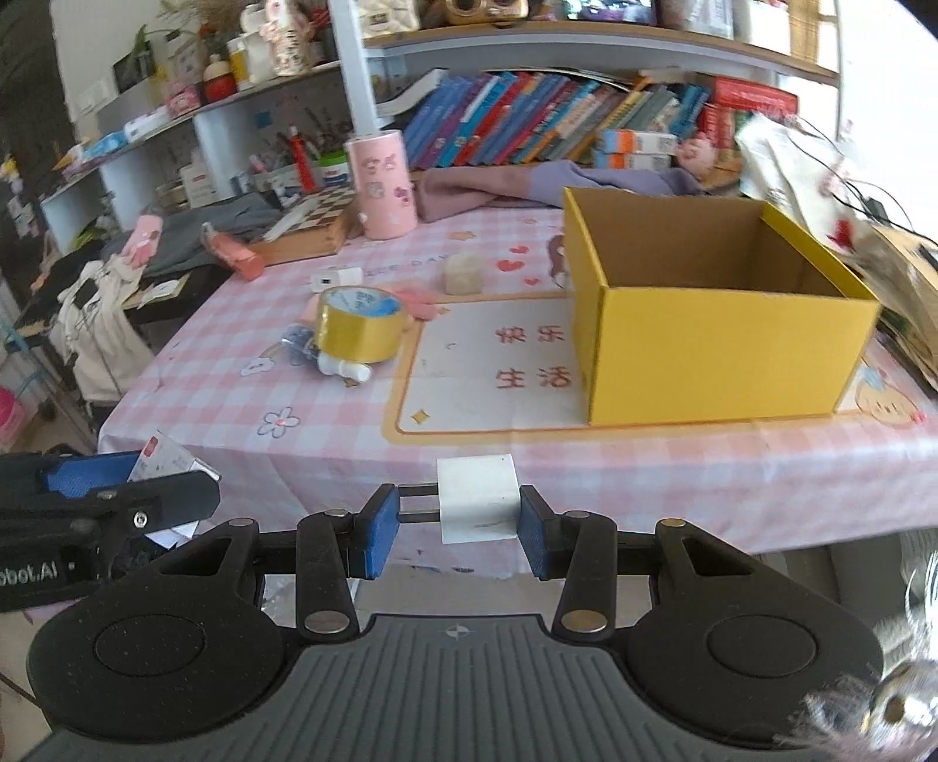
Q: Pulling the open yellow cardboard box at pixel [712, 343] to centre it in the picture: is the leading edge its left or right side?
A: left
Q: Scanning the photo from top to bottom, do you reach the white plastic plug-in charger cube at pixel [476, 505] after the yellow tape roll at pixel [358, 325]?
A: yes
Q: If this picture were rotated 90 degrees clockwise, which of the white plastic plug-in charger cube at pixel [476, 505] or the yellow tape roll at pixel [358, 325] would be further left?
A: the white plastic plug-in charger cube
